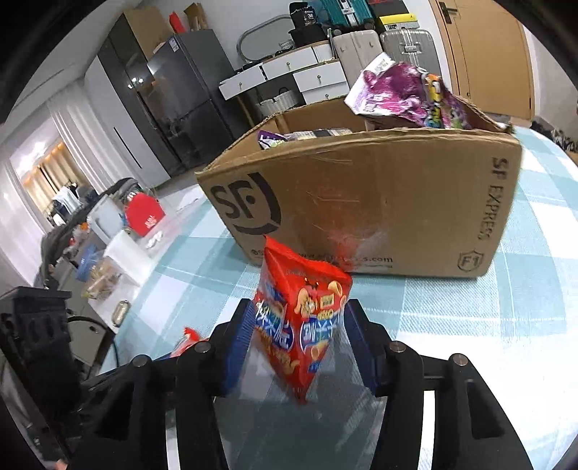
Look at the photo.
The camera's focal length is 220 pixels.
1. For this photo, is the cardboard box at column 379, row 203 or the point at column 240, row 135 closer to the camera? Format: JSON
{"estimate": "cardboard box at column 379, row 203"}
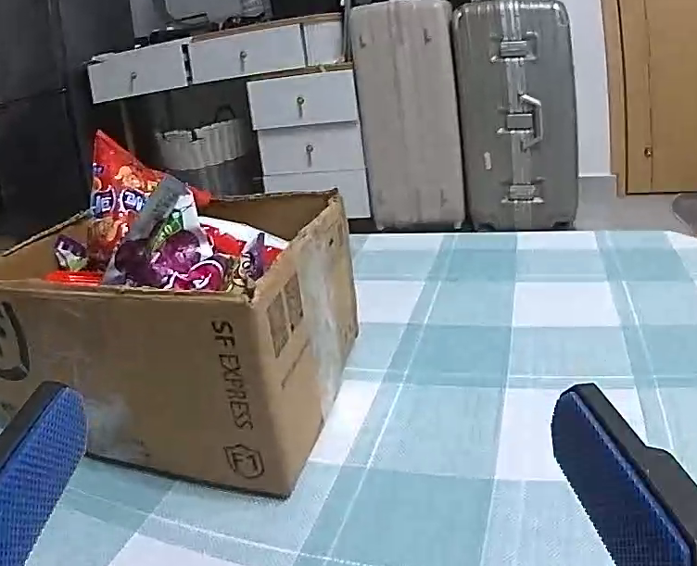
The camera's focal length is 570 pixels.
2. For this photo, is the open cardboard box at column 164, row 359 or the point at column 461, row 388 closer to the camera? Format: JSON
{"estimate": "open cardboard box at column 164, row 359"}
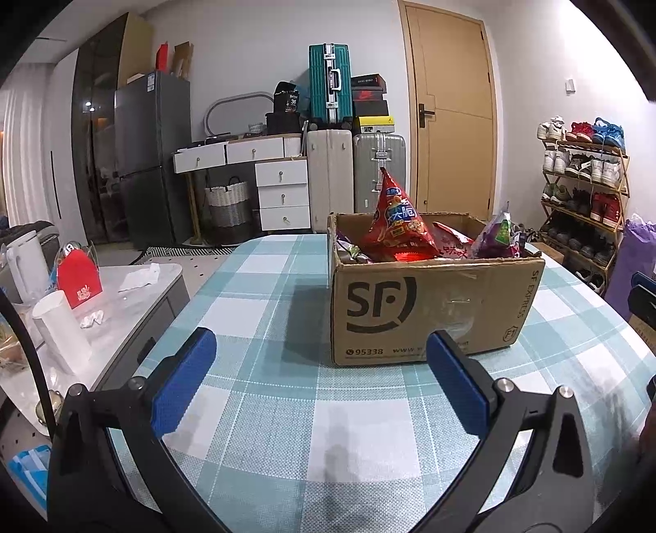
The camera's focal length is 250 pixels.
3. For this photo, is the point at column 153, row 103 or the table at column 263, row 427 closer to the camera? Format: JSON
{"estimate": "table at column 263, row 427"}
